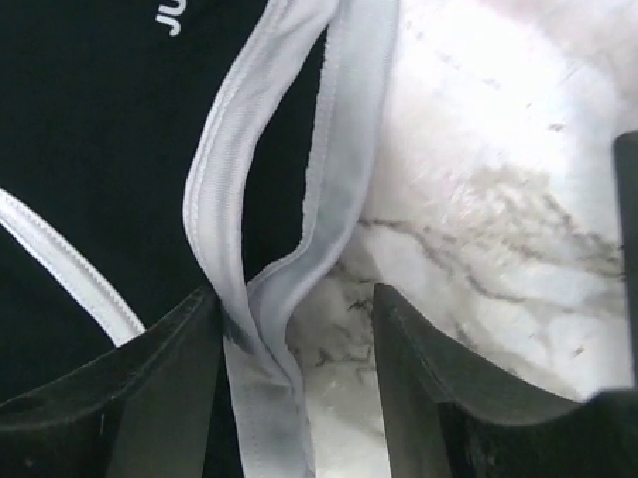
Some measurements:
**Looking at this photo, what's the depth of pixel 463,418?**
63 mm

**Looking at this photo, what's the depth of pixel 157,327?**
112 mm

**What is the distance between pixel 637,191 and pixel 98,286, measured point to point?**
142 mm

**What's the distance to pixel 579,44 from the camera position?**
138 mm

